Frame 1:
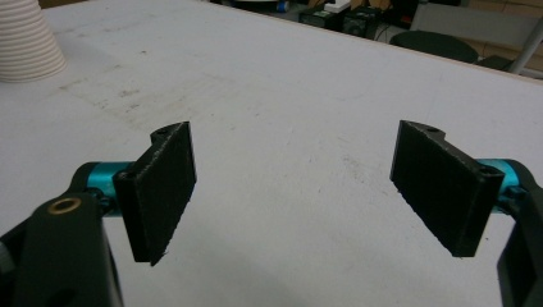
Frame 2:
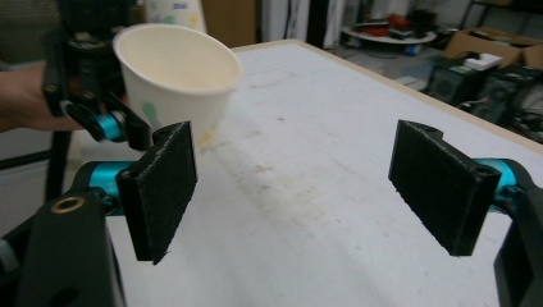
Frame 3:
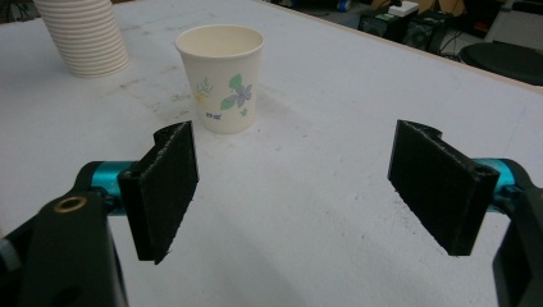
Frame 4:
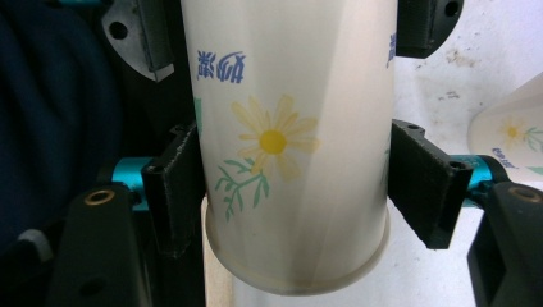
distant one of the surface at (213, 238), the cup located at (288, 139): The surface at (213, 238)
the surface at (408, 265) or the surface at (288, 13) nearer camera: The surface at (288, 13)
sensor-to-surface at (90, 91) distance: 26.1 cm
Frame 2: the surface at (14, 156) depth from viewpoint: 118.4 cm
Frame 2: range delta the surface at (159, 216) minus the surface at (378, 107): -37.7 cm
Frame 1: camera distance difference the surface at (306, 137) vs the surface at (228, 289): 10.3 cm
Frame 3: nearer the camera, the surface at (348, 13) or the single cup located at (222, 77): The single cup located at (222, 77)
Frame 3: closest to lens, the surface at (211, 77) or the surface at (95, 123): The surface at (211, 77)
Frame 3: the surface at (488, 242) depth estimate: 18.9 cm
